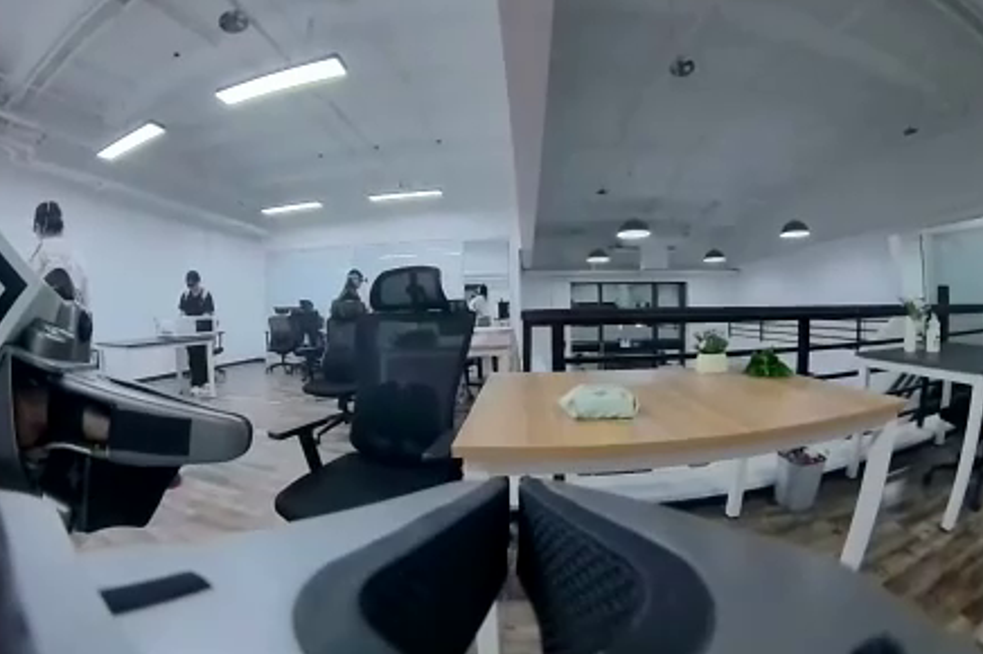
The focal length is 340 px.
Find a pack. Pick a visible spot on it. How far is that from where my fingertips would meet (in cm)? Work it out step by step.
Where the fingertips would meet: at (492, 473), depth ≈ 10.7 cm
Pack: at (598, 400), depth ≈ 76.9 cm
Ahead = object depth - fingertip depth = 76.9 - 10.7 = 66.2 cm
Right of the fingertips ≈ 20.5 cm
Down from the fingertips ≈ 14.9 cm
Total distance = √(ahead² + right² + down²) = √(66.2² + 20.5² + 14.9²) = 70.9 cm
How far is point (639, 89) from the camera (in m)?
3.306
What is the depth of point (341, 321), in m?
2.939
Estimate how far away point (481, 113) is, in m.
4.259
